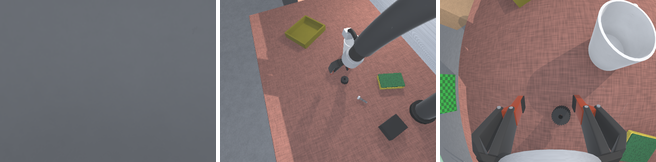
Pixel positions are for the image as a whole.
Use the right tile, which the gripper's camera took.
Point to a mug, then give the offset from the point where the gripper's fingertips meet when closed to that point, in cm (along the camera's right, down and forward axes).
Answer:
[622,35], offset (12.9, -10.8, -0.9)

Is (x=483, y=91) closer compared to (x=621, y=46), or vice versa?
(x=621, y=46)

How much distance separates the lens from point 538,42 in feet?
0.69

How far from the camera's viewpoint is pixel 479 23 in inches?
10.34

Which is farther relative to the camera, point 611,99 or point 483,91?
point 483,91

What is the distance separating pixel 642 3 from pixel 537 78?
12.88 inches

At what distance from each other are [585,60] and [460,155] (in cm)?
272.3

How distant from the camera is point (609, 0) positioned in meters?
0.17

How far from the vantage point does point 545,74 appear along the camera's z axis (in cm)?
20.7

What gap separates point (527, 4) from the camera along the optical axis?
0.724ft

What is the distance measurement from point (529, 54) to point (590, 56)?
0.12 meters

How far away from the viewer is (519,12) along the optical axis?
22.5cm

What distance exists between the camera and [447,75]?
1103 mm

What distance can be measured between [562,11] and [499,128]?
236 millimetres

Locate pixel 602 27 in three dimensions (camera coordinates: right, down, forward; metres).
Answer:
(0.090, -0.088, 0.147)

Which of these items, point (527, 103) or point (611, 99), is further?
point (527, 103)

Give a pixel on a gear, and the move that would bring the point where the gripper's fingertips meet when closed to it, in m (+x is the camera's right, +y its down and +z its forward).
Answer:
[559,118], offset (0.020, 0.036, 0.029)

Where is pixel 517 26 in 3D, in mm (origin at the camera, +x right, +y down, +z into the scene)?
(-73, -129, 226)

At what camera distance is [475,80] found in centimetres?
25.9

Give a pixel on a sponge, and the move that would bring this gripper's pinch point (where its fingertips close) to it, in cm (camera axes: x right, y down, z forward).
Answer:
(639, 147), offset (18.2, 10.4, -2.0)
